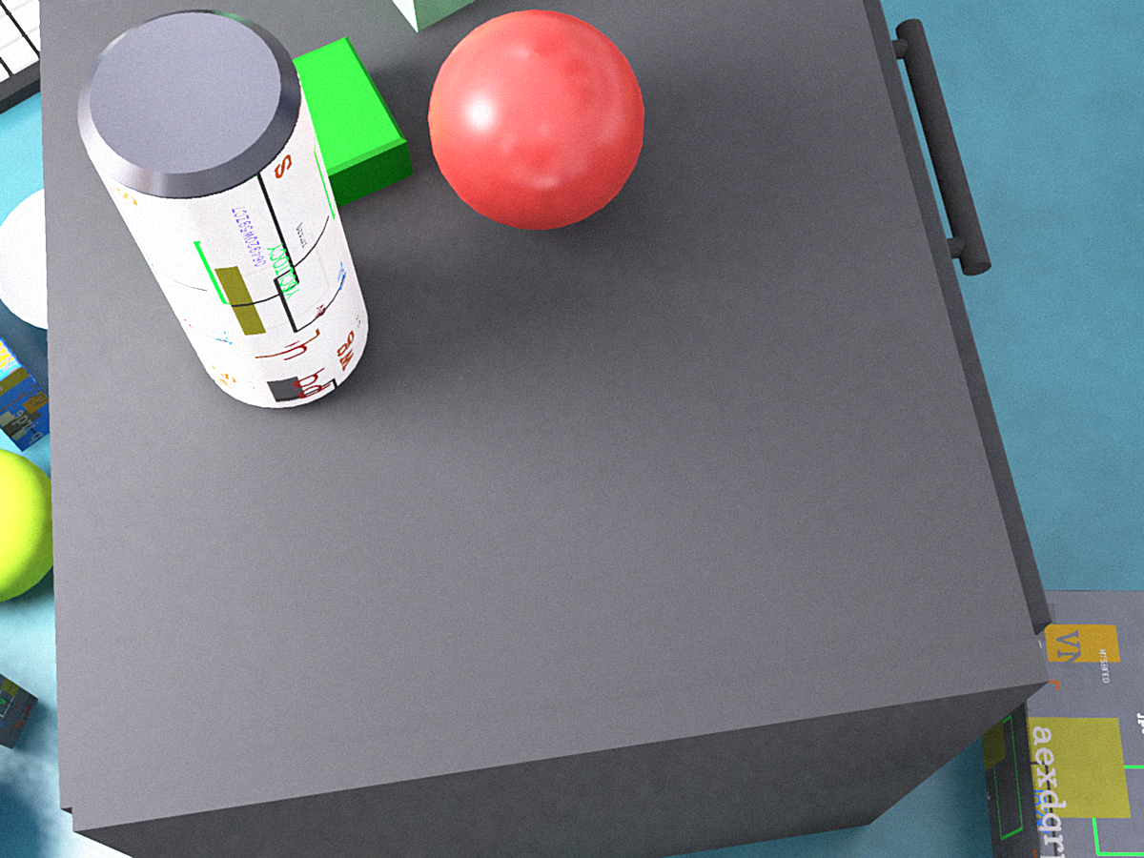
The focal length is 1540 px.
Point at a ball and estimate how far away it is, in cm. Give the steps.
Position in the image: (536, 119)
Endpoints: (521, 12), (552, 228)
Span in the image = √((552 − 521)² + (228 − 12)²) = 218 px
Actual span ≈ 6.4 cm
Depth = focal length × actual span / span in the image = 1540 × 6.4 / 218 = 45.2 cm
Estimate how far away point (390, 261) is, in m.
0.498
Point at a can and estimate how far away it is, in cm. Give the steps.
Position in the image: (229, 201)
Endpoints: (143, 254), (323, 164)
Span in the image = √((323 − 143)² + (254 − 164)²) = 201 px
Actual span ≈ 5.1 cm
Depth = focal length × actual span / span in the image = 1540 × 5.1 / 201 = 39.1 cm
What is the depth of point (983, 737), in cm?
73.4
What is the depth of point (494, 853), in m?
0.613
